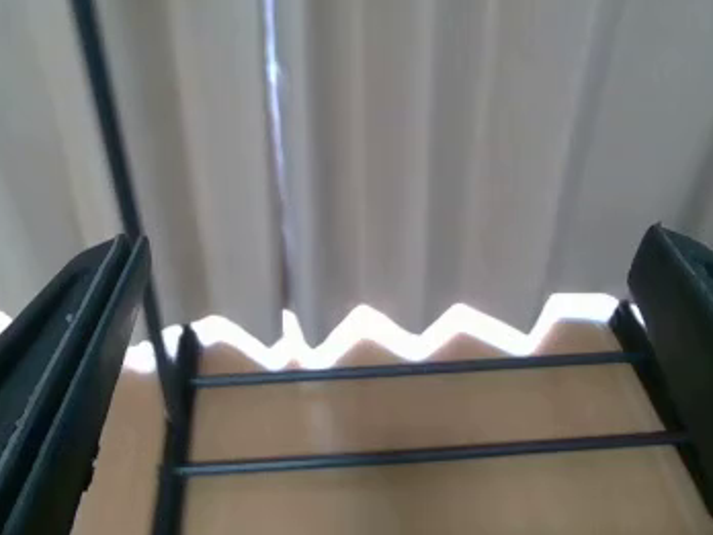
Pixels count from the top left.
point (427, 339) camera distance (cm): 115.3
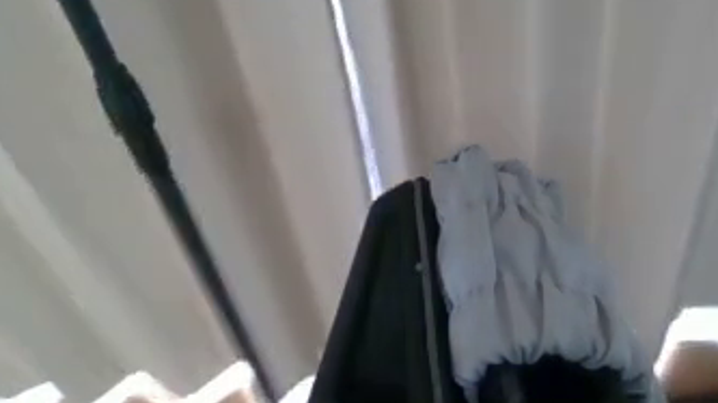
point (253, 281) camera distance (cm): 101.4
